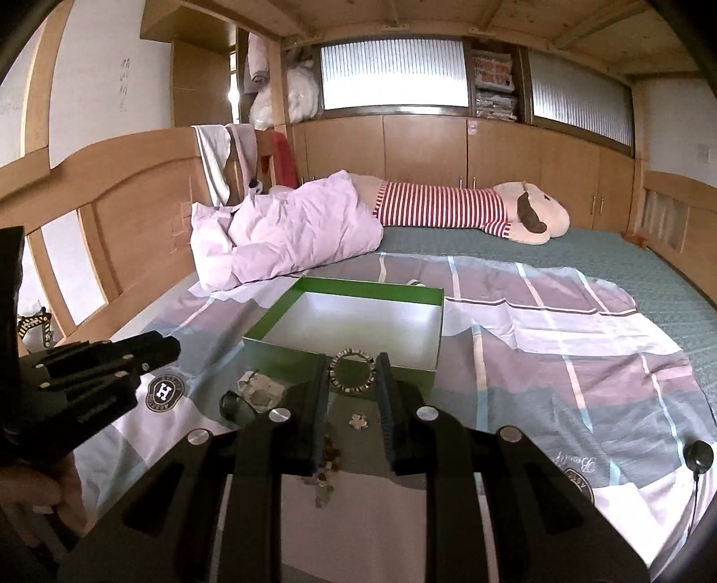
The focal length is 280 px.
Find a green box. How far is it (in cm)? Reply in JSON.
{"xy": [319, 316], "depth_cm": 53.2}
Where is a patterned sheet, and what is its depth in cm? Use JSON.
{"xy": [551, 353], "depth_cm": 38.0}
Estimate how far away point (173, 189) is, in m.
0.601
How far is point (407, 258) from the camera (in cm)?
75.7
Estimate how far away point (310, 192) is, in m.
0.804
